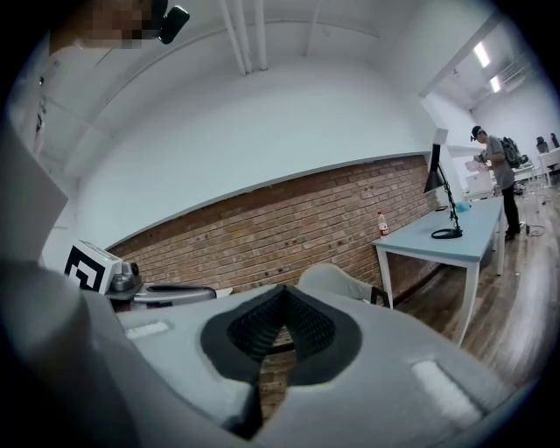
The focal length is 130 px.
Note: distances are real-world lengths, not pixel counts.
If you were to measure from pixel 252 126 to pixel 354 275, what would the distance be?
1.464m

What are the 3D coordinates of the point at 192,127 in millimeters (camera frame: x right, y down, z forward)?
(-807, -832, 894)

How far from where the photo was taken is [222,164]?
0.882 m

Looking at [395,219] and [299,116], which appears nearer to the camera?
[299,116]

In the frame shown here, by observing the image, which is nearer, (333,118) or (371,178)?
(333,118)

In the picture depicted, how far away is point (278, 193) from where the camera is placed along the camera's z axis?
1009mm

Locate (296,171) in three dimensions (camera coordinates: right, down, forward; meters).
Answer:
(0.094, -0.346, 0.885)

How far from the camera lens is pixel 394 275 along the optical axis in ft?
3.188

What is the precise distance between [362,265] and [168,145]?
6.589 feet

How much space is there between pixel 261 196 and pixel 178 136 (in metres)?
0.977

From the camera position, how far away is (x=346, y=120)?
93.2 centimetres

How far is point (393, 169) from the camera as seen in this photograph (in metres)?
1.047

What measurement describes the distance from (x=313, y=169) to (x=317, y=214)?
34.2cm

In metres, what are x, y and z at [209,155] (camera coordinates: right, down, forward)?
(-0.565, -0.505, 0.885)

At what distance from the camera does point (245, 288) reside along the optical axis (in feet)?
3.125

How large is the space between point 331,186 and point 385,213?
1.869 ft

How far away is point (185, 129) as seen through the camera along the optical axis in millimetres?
892

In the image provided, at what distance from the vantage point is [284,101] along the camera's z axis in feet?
3.056

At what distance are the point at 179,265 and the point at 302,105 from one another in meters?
1.763

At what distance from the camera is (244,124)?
2.973 feet
